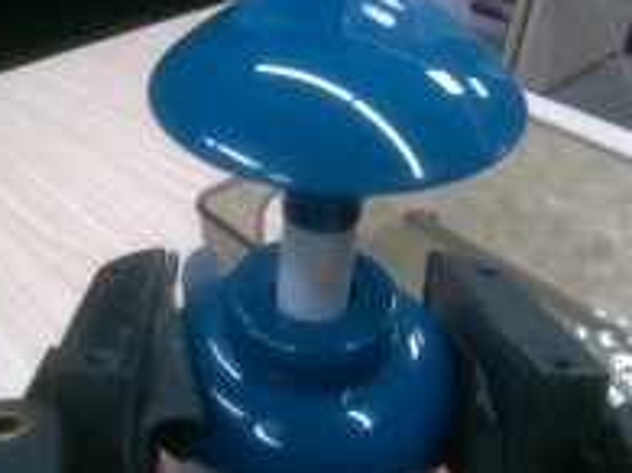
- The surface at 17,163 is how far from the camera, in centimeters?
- 40.9 centimeters
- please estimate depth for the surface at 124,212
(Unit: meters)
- 0.377 meters
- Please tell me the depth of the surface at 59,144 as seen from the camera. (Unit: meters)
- 0.429 meters
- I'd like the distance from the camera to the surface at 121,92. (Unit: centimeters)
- 48.6 centimeters
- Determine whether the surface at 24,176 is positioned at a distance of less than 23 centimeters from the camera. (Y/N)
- N
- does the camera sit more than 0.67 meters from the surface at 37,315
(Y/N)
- N
